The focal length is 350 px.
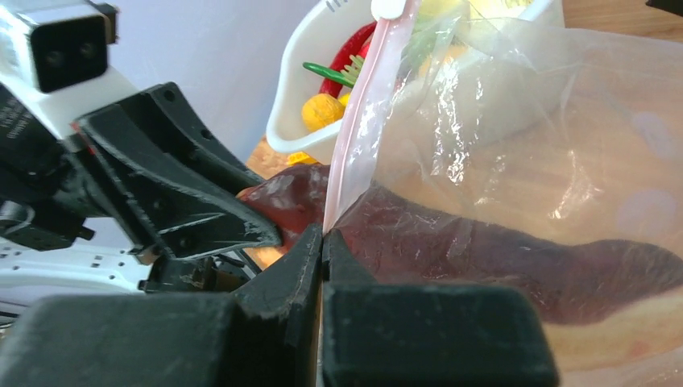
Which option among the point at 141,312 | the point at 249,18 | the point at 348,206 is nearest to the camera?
the point at 141,312

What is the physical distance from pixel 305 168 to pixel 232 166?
0.053 m

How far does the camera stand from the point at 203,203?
20.0 centimetres

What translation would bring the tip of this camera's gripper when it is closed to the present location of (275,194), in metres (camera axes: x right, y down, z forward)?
(-0.028, -0.016, 0.041)

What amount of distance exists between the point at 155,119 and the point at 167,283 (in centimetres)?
29.8

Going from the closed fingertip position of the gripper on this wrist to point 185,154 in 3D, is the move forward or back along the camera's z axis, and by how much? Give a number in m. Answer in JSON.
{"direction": "forward", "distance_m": 0.067}

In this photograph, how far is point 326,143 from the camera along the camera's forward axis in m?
0.354

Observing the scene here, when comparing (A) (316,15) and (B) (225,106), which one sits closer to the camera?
(A) (316,15)

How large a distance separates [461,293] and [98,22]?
0.749 ft

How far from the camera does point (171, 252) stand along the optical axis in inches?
8.55

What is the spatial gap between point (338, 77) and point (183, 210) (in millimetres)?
345

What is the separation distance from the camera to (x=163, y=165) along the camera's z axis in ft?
0.633

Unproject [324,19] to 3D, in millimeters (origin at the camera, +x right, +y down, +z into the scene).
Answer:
(-20, -257, 516)

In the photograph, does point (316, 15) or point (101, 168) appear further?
point (316, 15)

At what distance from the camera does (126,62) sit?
630 millimetres

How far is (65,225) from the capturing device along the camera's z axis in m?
0.280

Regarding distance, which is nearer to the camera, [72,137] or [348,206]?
[348,206]

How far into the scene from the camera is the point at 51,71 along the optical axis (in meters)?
0.179

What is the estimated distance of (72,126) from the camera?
18.9 centimetres

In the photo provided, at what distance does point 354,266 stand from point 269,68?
2.539 feet

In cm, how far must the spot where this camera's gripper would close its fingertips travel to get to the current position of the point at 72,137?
15.4

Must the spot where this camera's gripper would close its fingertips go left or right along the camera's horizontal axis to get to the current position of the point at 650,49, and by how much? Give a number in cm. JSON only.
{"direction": "right", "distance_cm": 27.5}

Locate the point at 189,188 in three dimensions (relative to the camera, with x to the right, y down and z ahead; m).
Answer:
(-0.083, -0.002, 0.192)

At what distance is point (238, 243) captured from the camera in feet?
0.680

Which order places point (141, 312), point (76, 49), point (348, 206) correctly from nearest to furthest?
point (141, 312) → point (348, 206) → point (76, 49)

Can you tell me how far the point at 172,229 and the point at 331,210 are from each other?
0.125 metres

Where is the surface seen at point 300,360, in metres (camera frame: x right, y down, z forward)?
(-0.008, 0.035, 0.072)
